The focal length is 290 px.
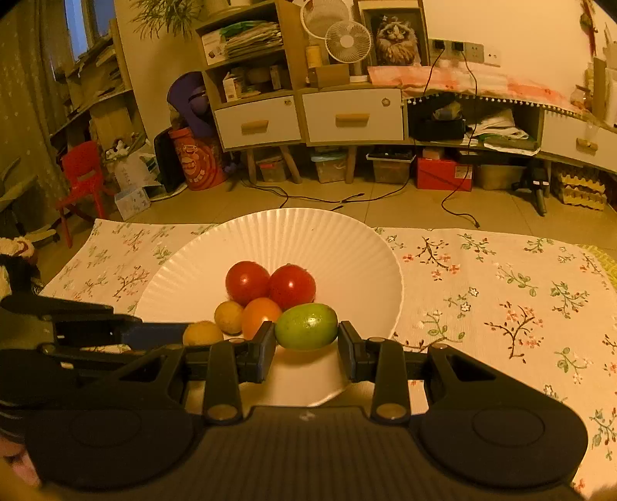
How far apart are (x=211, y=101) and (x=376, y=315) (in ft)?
3.930

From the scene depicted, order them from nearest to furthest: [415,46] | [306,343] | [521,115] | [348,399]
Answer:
1. [306,343]
2. [348,399]
3. [521,115]
4. [415,46]

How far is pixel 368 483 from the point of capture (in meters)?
0.034

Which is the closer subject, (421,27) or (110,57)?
(421,27)

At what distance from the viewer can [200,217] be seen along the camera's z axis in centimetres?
113.5

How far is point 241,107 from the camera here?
1.000 meters

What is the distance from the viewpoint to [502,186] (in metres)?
0.914

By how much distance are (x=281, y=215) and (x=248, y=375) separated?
0.651 ft

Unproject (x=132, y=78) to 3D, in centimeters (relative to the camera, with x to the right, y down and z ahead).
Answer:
(-108.2, -114.5, 127.1)

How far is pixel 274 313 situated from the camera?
0.197 metres

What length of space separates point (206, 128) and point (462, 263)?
1276 millimetres

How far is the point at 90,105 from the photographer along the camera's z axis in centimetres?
113.2

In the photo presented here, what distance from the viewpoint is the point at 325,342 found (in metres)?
0.143

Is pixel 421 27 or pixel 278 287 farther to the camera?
pixel 421 27

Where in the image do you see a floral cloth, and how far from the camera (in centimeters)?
[501,292], 19.9 centimeters

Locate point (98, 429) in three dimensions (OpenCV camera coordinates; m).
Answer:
(-0.041, 0.033, 0.038)

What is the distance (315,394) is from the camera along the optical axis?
13.6cm

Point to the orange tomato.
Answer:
(259, 314)

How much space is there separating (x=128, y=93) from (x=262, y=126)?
1150 millimetres
